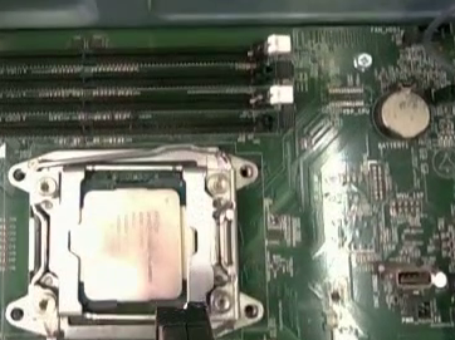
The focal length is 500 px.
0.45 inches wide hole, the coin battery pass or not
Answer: no
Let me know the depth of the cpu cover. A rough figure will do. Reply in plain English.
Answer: Roughly 8 inches from the viewpoint.
